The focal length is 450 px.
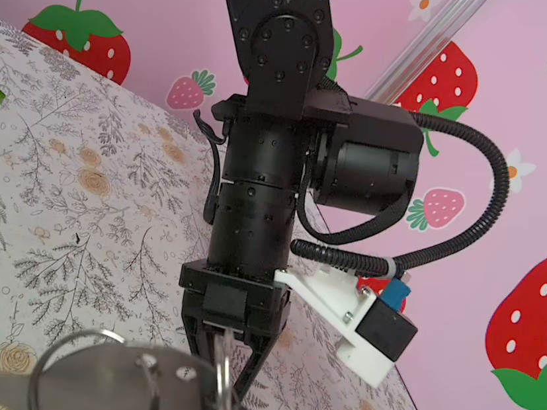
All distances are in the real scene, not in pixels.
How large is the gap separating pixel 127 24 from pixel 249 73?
1.670ft

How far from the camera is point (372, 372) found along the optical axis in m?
0.29

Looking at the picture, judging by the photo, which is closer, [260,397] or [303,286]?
[303,286]

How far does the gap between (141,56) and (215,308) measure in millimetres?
559

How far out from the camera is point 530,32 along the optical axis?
0.74 meters

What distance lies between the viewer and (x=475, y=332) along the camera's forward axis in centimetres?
66.1

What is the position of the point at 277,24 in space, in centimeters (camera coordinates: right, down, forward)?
(0.1, -9.4, 24.4)

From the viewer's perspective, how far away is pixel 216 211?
305mm

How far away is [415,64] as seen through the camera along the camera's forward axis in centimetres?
87.4

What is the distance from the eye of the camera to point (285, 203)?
29.5cm

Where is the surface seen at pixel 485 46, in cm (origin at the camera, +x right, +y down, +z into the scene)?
(35.8, -25.6, 79.6)

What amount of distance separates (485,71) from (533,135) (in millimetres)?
146

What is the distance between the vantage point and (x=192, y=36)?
722mm

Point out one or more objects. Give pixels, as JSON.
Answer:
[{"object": "silvery split ring", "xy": [92, 399]}]

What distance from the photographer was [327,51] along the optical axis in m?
0.26

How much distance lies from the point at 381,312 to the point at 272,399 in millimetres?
208

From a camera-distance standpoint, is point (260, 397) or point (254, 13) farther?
point (260, 397)
